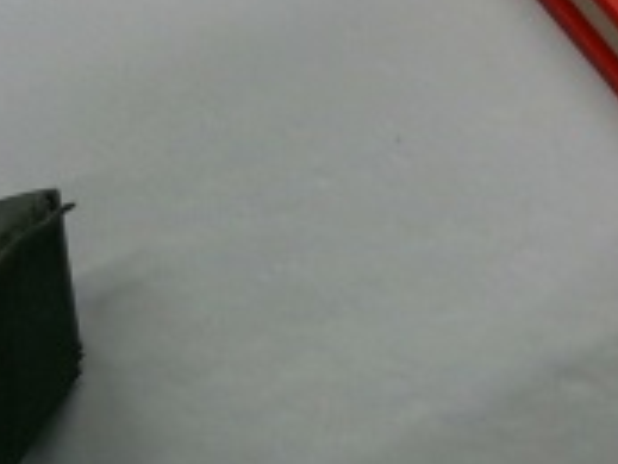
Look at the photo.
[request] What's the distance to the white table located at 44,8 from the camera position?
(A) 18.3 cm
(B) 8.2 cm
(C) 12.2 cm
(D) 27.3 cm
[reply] (C)
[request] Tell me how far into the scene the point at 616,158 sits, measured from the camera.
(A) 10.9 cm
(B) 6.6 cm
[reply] (A)
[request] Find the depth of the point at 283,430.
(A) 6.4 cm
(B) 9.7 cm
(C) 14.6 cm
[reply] (B)
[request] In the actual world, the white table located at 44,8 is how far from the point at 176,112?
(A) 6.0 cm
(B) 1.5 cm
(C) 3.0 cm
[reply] (C)
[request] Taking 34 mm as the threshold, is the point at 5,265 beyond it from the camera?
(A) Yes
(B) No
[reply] (A)
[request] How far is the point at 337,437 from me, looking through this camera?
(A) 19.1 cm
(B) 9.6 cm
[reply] (B)
